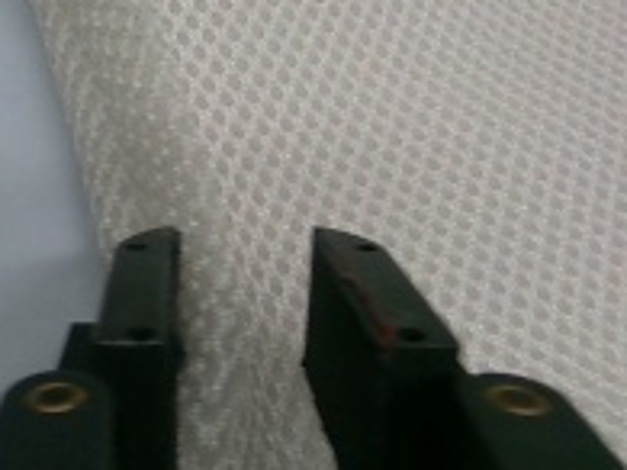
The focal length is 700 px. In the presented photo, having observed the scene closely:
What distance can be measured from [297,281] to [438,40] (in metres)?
0.073

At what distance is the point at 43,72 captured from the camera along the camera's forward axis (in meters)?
0.127

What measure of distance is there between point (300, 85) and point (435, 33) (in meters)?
0.037

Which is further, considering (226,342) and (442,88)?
(442,88)

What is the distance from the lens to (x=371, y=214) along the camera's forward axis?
0.427ft

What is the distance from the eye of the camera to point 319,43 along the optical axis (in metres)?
0.150

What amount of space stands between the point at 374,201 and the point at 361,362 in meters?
0.054

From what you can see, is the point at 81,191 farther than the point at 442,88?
No

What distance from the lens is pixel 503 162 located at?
14.7cm

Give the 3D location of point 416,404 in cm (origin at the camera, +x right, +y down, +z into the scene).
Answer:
(1.1, 1.8, 7.8)

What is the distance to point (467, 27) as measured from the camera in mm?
166

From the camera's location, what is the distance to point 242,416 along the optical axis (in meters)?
0.097

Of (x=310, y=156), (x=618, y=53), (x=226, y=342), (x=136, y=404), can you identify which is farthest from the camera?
(x=618, y=53)

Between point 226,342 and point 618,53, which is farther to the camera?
point 618,53

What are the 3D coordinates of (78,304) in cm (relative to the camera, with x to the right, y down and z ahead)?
(-4.0, 1.2, 11.4)

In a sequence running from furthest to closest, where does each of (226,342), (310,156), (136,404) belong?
(310,156) > (226,342) > (136,404)

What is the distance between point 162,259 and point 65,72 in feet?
0.177

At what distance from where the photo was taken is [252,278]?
111 millimetres

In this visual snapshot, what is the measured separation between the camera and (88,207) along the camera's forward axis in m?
0.113

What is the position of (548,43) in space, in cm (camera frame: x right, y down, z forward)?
(5.1, -4.3, 17.1)

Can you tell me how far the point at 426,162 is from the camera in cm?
14.1

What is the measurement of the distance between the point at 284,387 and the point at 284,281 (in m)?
0.018

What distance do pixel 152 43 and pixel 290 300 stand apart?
58 millimetres
